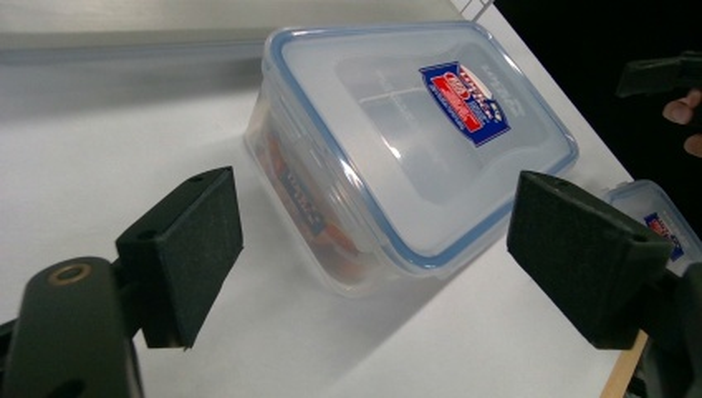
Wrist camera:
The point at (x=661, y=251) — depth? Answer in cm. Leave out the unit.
6.8

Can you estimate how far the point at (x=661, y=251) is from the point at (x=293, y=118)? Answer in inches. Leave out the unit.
4.8

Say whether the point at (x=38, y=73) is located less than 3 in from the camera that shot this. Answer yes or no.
No.

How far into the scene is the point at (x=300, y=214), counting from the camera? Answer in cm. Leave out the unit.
17.7

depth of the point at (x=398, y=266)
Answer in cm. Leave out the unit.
13.0

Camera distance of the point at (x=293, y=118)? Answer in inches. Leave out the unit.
5.8

